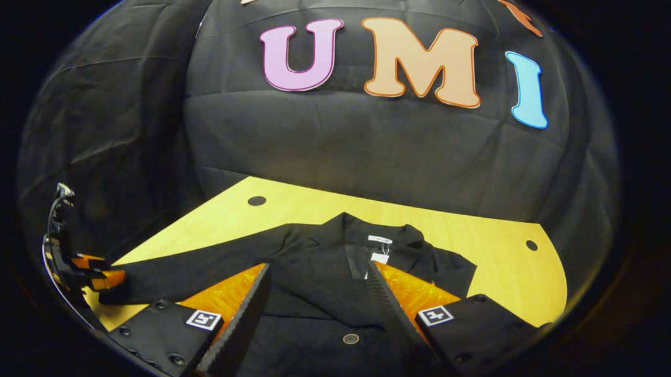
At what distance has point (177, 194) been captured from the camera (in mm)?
857

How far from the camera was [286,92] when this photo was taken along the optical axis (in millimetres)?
612

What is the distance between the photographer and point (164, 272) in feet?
0.859

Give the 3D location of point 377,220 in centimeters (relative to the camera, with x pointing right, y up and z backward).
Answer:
(11.1, -9.3, -52.8)

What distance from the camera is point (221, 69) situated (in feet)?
2.046

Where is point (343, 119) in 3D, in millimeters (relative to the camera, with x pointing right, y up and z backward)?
(27, 238, -605)

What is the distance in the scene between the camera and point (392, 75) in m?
0.502

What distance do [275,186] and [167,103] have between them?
2.340 ft

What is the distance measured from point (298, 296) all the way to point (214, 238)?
0.849ft

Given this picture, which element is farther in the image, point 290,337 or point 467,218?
point 467,218

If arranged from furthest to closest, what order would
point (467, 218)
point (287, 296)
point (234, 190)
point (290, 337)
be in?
point (234, 190) → point (467, 218) → point (287, 296) → point (290, 337)

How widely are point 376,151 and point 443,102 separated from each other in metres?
0.275

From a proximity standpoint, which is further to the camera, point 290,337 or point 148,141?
point 148,141

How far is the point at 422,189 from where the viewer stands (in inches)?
24.15

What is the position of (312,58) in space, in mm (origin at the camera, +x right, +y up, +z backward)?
(-58, 471, -541)

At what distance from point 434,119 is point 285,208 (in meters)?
0.517

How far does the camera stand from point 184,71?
653 millimetres

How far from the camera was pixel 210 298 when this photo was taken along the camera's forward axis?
0.081m

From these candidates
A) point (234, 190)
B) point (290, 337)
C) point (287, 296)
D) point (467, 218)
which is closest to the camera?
point (290, 337)

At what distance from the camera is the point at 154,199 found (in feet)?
2.385

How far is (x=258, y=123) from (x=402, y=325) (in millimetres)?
767

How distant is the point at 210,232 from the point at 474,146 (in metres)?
0.770

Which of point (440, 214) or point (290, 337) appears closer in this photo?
point (290, 337)
